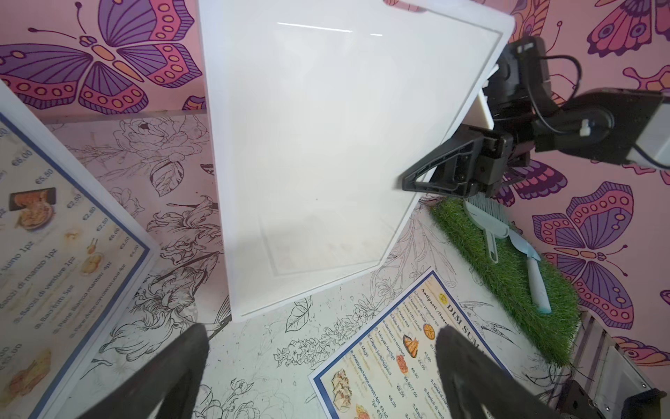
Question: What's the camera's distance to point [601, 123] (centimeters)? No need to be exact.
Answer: Approx. 21cm

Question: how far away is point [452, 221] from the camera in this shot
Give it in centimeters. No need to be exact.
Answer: Approx. 50cm

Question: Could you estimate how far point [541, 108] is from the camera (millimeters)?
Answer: Approx. 253mm

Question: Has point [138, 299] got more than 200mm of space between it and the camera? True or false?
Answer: True

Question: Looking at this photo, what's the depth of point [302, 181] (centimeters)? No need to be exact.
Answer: Approx. 19cm

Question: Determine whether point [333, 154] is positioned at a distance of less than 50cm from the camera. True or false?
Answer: True

